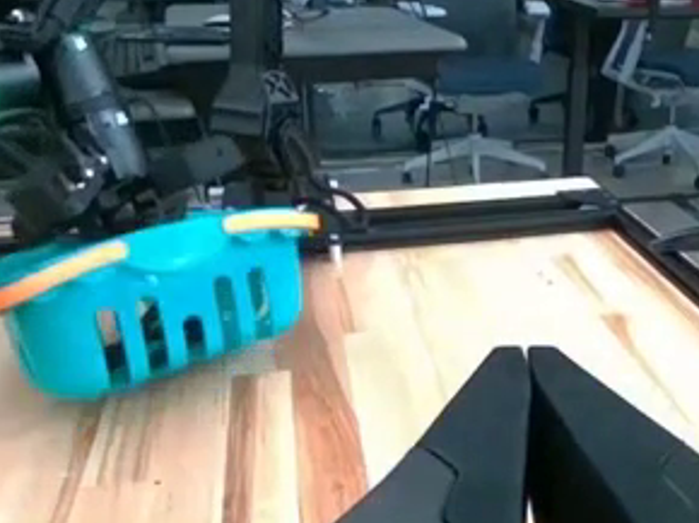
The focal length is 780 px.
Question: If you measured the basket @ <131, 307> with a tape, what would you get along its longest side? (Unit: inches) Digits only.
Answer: 7.7

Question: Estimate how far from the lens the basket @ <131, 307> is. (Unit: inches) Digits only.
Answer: 19.9

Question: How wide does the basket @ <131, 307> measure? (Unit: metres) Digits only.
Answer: 0.104

